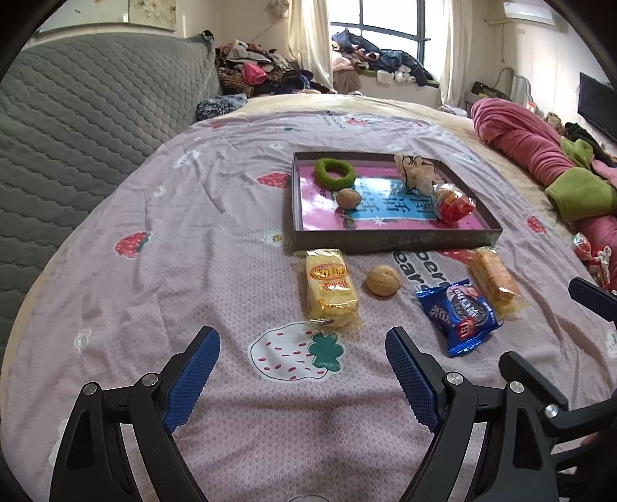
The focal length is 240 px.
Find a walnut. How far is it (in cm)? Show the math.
Position in the image: (382, 277)
Opposite edges: (383, 265), (383, 296)
Span in the image = 296 - 265 = 31 px
Actual span ≈ 3.1 cm
Depth = focal length · actual span / span in the image = 240 · 3.1 / 31 = 24.0 cm
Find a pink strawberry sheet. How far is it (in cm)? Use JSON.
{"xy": [303, 412], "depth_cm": 15.0}
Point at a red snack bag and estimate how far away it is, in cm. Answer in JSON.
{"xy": [450, 204], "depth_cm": 27.8}
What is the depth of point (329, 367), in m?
0.177
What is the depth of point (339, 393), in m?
0.157
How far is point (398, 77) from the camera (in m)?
1.955
